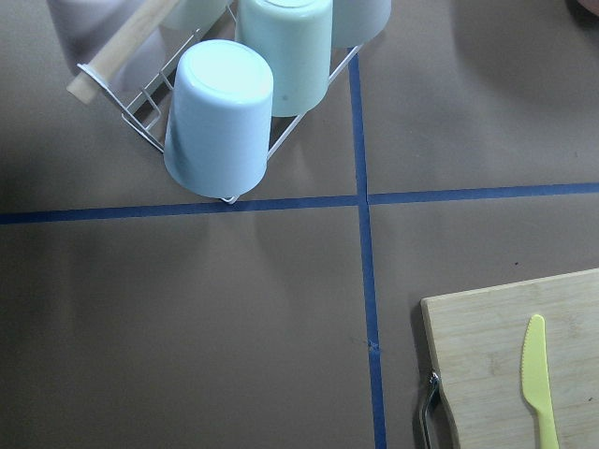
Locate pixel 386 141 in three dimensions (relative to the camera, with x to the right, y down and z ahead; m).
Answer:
(0.080, -0.079, 0.404)

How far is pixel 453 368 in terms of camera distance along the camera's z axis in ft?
1.198

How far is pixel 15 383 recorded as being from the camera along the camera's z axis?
372 millimetres

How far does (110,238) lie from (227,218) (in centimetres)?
10.6

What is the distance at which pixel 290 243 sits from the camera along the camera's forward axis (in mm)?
392

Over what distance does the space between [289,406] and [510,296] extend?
21.2 cm

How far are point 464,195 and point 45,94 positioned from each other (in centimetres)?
40.0

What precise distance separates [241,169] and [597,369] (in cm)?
33.9

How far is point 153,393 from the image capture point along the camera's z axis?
373 millimetres

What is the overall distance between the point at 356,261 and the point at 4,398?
0.326 metres

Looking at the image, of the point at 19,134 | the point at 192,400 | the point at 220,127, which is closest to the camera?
the point at 220,127

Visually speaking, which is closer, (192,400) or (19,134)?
(192,400)

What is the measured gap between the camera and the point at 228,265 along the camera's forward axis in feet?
1.276

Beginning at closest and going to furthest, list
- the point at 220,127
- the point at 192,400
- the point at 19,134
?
1. the point at 220,127
2. the point at 192,400
3. the point at 19,134

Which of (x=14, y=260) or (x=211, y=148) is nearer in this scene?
(x=211, y=148)

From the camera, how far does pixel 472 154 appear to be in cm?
40.3

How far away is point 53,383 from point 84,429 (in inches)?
1.89

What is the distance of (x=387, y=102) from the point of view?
409mm

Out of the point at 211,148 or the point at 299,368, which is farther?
the point at 299,368

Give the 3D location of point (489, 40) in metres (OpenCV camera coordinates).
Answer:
(0.182, -0.179, 0.416)

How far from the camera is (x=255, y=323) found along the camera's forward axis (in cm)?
38.3

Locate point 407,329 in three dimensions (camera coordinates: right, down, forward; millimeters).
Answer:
(95, 90, 383)

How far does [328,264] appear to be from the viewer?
0.390 m
